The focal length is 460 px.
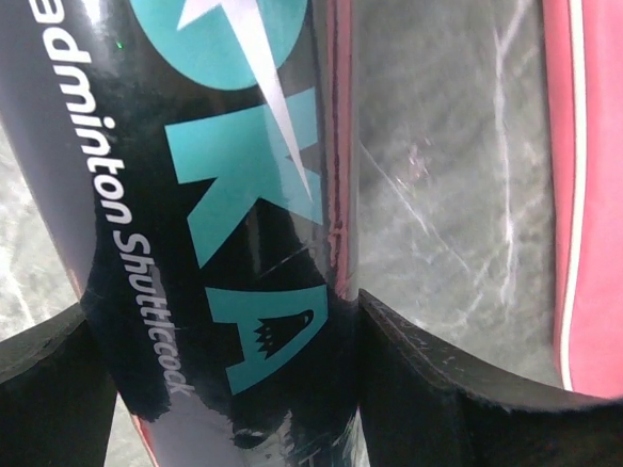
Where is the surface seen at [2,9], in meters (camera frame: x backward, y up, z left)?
(-0.056, 0.030, 0.041)

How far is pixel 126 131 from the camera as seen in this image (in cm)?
6.3

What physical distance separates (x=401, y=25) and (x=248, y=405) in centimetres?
13.8

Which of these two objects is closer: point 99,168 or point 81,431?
point 99,168

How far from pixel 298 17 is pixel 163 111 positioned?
0.023 metres

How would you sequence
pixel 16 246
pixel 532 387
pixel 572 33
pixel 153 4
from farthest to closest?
pixel 16 246 > pixel 572 33 > pixel 532 387 > pixel 153 4

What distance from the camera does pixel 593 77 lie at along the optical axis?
155 millimetres

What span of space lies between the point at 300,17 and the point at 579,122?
0.132 meters

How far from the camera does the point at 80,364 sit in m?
0.099

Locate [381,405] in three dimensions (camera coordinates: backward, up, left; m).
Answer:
(-0.113, -0.042, -0.017)

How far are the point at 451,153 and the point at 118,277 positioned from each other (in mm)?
143

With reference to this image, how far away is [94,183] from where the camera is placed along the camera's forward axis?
68 mm

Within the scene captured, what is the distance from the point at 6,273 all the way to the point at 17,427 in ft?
0.594

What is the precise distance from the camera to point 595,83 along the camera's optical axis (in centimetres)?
15.6

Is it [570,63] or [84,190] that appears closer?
[84,190]

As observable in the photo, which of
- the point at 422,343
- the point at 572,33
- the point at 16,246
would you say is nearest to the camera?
the point at 422,343

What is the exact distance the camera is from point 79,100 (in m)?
0.061

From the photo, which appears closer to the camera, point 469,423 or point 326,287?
point 469,423

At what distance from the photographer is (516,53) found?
0.169 metres

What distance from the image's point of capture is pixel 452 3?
16.3 centimetres

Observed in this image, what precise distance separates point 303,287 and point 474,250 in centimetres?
13.5

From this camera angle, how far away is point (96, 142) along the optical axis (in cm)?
6.4

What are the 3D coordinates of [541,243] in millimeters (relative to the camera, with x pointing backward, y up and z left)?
(-199, -4, -94)
